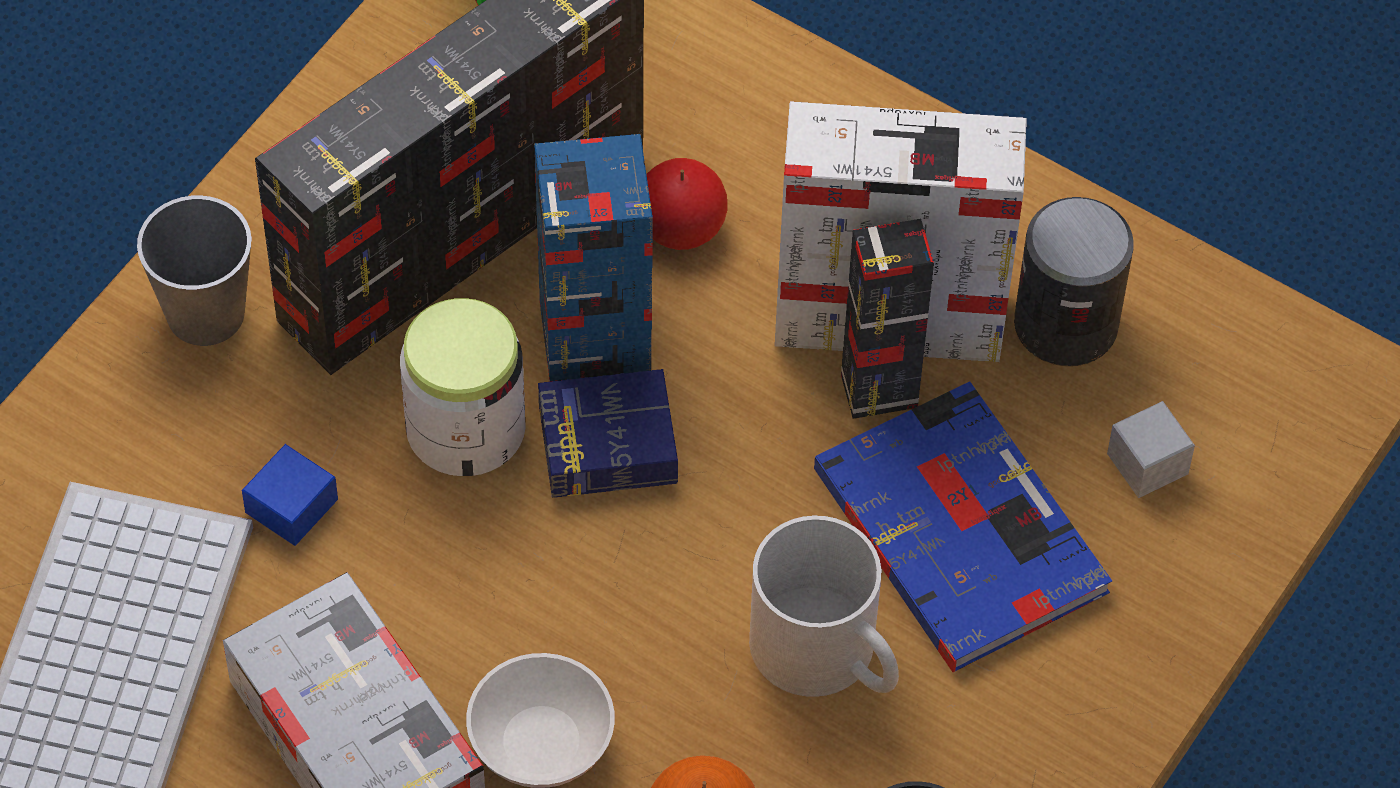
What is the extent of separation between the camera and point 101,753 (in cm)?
265.8

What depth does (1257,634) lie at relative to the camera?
8.983ft

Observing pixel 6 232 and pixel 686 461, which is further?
pixel 6 232

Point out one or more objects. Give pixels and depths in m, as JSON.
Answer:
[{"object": "cube", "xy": [1150, 449], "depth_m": 2.765}, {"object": "block", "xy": [290, 494], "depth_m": 2.747}]

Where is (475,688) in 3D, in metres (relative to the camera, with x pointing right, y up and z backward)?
(-0.148, -0.194, -2.666)

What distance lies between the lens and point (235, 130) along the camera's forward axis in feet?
12.73

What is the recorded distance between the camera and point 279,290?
2814 millimetres

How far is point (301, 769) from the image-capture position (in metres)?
2.63

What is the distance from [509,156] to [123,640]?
42.8 centimetres

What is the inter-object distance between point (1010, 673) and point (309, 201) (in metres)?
0.56

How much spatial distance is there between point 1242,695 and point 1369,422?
779mm

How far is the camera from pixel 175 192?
3.84 meters

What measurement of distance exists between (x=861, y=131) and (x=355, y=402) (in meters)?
0.41

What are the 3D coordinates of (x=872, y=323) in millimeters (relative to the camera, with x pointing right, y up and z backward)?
(116, 47, -2723)

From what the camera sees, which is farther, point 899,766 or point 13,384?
point 13,384

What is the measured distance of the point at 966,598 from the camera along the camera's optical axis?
2.73 meters

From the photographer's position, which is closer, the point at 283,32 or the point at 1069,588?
the point at 1069,588

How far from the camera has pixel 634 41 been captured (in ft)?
9.25
